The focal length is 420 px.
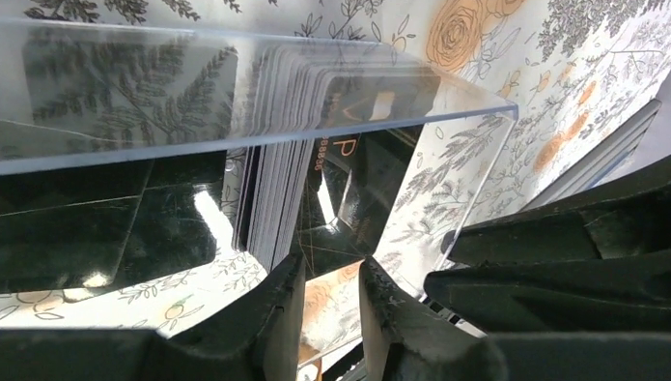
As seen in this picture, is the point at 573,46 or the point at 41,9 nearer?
the point at 41,9

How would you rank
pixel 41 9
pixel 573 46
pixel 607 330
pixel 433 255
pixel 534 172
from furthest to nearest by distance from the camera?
pixel 534 172, pixel 433 255, pixel 573 46, pixel 607 330, pixel 41 9

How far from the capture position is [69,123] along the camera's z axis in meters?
0.105

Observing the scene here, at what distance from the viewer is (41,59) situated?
0.325ft

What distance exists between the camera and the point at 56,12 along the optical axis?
9.7 centimetres

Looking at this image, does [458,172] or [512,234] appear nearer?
[512,234]

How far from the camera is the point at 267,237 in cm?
15.8

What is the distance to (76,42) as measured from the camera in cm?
10.2

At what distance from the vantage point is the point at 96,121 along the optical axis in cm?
10.9

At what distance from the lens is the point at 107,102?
11.0 centimetres

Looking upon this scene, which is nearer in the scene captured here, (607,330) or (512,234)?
(607,330)

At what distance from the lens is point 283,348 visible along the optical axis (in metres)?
0.095

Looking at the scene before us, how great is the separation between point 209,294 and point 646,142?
631 millimetres

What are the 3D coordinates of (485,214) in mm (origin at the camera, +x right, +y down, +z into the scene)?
(128, 21, 354)

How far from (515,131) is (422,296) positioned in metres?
0.161

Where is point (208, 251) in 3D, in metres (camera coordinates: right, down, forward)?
(-0.053, 0.026, 0.171)

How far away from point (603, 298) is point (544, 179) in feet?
1.059

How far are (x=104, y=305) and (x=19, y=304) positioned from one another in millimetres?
27

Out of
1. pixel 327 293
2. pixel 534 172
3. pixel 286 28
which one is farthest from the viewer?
pixel 534 172

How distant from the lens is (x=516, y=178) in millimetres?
351

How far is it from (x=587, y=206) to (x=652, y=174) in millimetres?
20

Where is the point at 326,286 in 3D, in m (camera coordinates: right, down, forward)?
(-0.005, 0.059, 0.251)

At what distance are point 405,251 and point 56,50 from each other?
0.795 ft
